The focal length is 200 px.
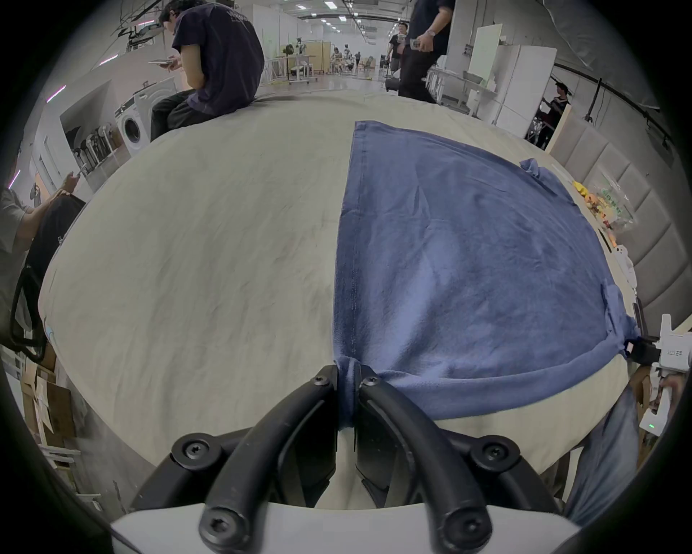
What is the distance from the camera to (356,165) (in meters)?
0.26

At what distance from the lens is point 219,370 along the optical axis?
0.403 feet

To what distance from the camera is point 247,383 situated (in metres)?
0.12

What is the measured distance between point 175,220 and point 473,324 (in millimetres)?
359

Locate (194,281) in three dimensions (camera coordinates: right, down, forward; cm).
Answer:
(-14.2, 0.3, 15.9)

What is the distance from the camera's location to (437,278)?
0.586ft

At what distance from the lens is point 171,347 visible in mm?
125

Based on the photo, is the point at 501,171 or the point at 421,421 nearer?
the point at 421,421

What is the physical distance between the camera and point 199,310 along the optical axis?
0.477 feet

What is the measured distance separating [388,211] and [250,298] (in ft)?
0.55

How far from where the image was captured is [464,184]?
0.26 metres

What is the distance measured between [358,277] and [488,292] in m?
0.14

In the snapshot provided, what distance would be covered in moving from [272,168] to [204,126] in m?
0.50

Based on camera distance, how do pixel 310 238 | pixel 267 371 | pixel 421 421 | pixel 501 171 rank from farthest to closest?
1. pixel 501 171
2. pixel 310 238
3. pixel 267 371
4. pixel 421 421

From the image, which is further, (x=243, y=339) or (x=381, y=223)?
(x=381, y=223)

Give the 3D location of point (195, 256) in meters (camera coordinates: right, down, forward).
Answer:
(-0.153, -0.021, 0.172)

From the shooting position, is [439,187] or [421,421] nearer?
[421,421]

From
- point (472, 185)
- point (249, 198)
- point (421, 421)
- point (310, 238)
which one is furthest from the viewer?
point (472, 185)

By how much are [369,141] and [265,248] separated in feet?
0.88

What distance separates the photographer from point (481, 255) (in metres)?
0.20

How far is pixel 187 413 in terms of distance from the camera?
0.328ft

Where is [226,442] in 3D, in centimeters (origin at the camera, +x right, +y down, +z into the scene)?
(-4.4, 6.0, 5.1)

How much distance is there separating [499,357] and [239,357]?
21.7cm
